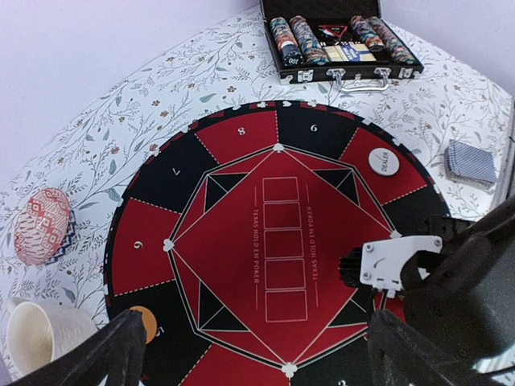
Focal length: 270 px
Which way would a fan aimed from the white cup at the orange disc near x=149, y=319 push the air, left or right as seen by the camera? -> right
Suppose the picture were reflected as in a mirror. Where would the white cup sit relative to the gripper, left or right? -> right
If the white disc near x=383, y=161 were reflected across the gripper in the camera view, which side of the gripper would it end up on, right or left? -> left
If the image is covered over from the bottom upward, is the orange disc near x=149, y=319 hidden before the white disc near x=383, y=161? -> yes
